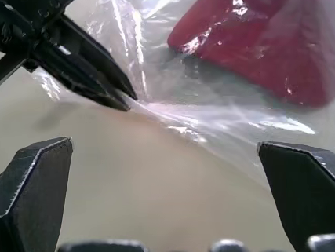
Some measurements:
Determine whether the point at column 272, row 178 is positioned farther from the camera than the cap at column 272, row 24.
No
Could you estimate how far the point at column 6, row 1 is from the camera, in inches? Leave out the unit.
7.0
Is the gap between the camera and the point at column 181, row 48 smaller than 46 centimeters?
Yes
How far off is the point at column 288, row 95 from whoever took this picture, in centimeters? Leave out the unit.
21.9
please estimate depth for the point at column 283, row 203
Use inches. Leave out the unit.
3.5
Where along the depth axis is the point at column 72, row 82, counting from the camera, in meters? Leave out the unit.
0.204
